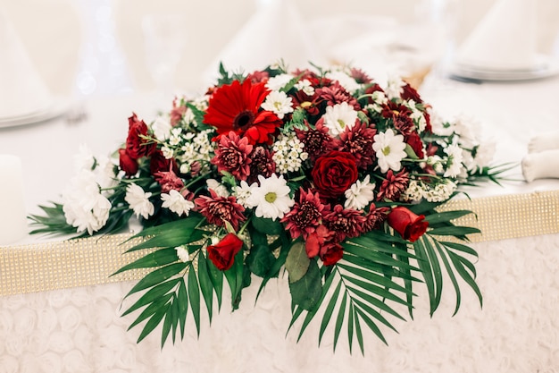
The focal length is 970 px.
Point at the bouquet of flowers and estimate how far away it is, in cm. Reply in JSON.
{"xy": [288, 199], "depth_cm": 129.7}
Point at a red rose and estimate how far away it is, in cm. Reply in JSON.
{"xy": [334, 173], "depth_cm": 129.1}
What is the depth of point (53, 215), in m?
1.458
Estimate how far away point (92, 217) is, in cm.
135.1
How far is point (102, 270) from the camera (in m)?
1.387
